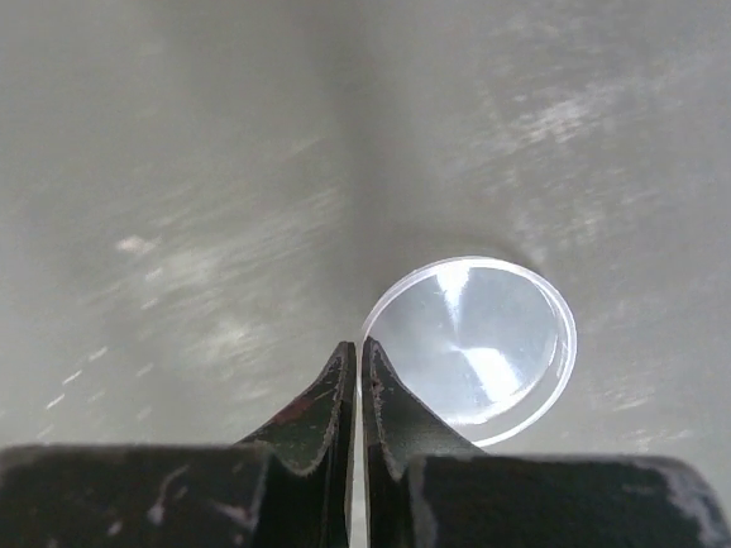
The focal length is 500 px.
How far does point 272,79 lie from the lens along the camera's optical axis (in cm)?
14.1

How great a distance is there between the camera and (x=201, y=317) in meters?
0.174

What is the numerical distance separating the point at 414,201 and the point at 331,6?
5.8cm

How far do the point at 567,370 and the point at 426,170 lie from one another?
0.276 ft

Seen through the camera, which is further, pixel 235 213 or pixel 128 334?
pixel 128 334

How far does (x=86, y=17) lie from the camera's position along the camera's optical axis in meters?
0.140

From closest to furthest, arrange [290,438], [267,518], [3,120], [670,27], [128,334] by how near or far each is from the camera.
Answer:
1. [267,518]
2. [290,438]
3. [670,27]
4. [3,120]
5. [128,334]

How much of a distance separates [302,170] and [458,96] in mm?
50

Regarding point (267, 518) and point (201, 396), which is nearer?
point (267, 518)

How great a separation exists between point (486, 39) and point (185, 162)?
0.094 meters

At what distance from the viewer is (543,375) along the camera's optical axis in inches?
6.67

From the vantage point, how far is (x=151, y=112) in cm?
14.8

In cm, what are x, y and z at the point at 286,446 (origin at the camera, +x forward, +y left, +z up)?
(7.4, 1.2, -2.6)

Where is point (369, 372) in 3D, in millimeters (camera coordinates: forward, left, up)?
(115, -1, -23)

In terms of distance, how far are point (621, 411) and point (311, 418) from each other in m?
0.132

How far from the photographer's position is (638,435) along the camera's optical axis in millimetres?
175

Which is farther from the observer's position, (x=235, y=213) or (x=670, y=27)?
(x=235, y=213)

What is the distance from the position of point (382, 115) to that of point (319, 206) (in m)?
0.033

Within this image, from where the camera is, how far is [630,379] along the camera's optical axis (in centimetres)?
16.6

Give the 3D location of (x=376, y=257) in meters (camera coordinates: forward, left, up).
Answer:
(0.159, -0.003, 0.005)

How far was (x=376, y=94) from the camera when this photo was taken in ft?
0.459

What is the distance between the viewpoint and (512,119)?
13.9 centimetres

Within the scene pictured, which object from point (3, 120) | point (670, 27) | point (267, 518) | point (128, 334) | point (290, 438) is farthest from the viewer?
point (128, 334)
